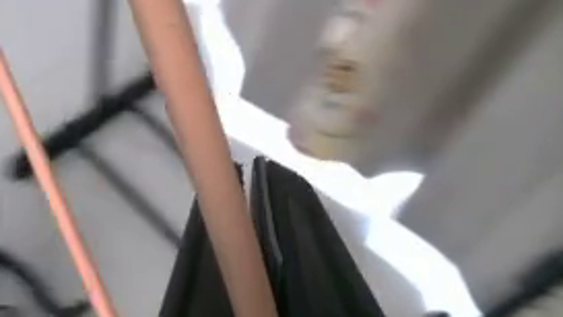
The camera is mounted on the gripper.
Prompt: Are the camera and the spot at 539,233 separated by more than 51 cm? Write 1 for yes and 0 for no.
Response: 1

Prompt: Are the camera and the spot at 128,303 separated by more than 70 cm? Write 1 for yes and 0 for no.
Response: 1

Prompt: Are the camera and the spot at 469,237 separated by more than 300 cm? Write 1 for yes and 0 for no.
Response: 0

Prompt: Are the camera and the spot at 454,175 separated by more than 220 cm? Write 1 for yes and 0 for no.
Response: 0

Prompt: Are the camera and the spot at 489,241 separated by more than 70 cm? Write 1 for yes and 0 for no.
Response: 1

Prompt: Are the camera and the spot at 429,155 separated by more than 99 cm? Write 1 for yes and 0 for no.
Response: 1

